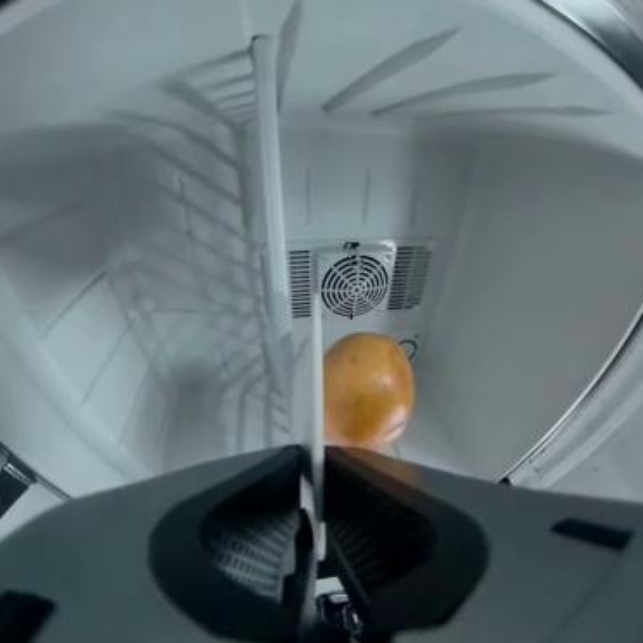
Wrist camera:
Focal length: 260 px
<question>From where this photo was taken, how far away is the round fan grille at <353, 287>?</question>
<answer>30.3 centimetres, roughly.</answer>
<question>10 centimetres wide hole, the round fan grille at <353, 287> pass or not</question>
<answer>Yes.</answer>
